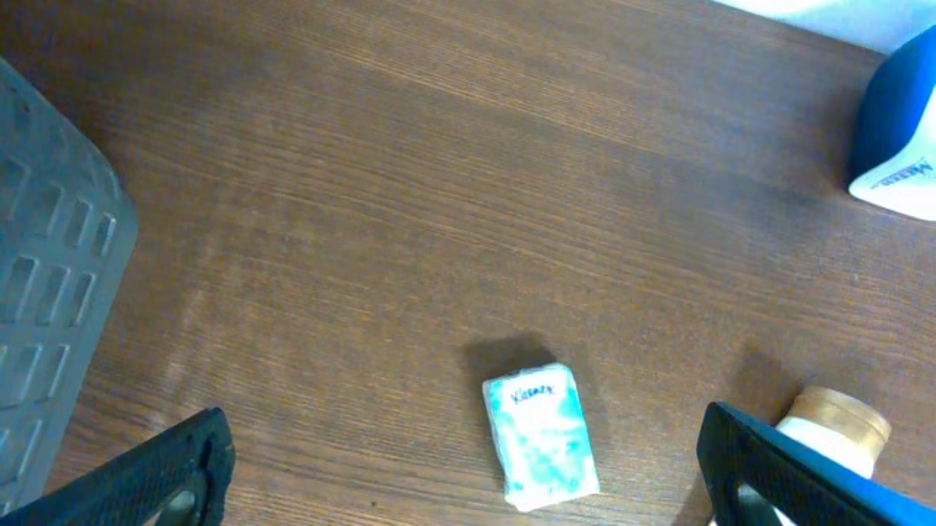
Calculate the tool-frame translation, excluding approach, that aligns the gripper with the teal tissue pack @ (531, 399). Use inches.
1.4 inches right, 4.8 inches down.
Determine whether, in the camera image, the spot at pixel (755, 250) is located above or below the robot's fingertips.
Above.
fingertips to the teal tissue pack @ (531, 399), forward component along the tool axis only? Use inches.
5.7 inches.
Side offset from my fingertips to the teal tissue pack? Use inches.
1.4 inches right.
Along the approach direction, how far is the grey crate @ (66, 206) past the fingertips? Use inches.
5.1 inches.
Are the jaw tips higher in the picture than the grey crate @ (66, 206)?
No.
